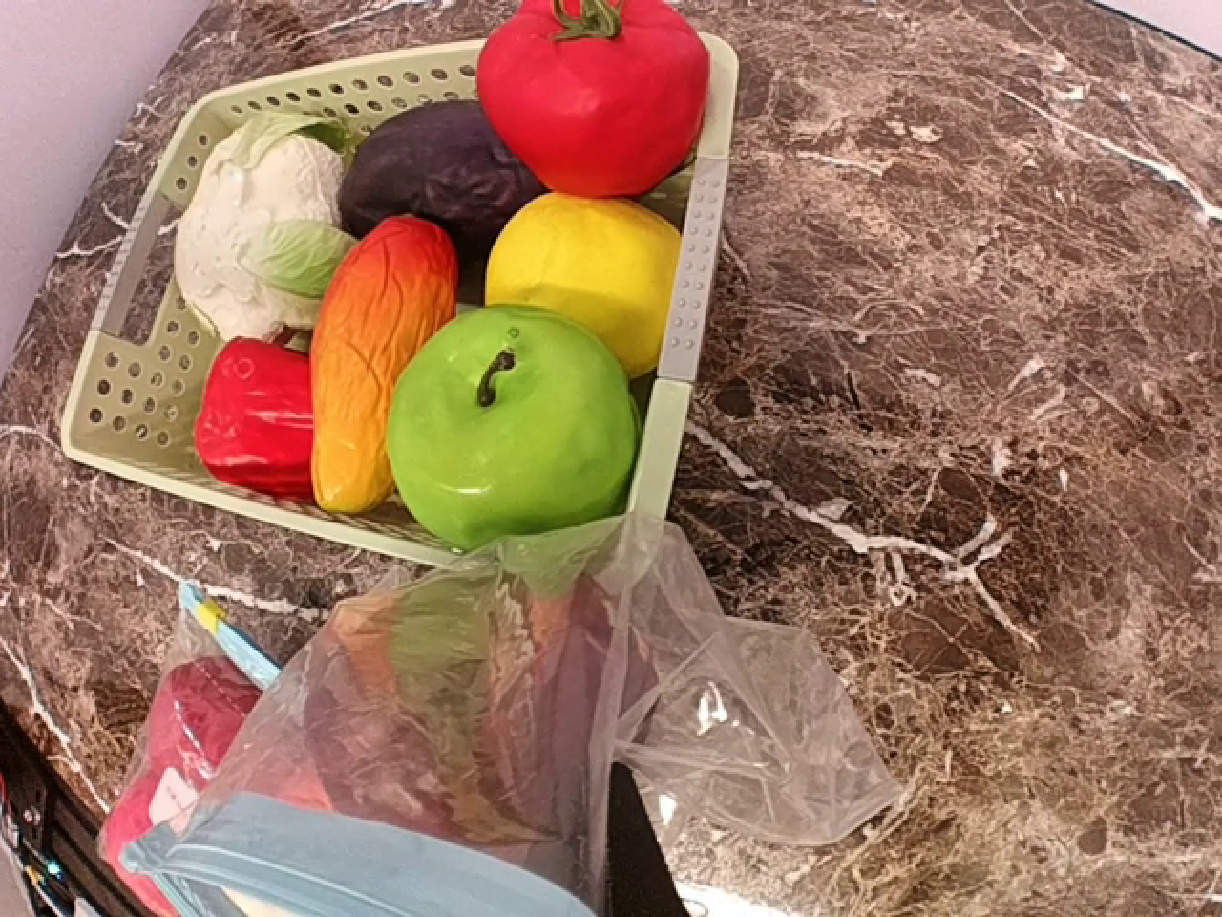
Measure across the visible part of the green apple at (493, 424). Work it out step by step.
Actual size ~ 6.9 cm
Opposite edges: (389, 448), (629, 394)
Size in the image = sqrt((629 - 389)**2 + (448 - 394)**2) = 246 px
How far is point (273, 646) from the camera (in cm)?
28.9
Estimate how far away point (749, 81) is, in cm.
29.6
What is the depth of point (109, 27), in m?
0.411
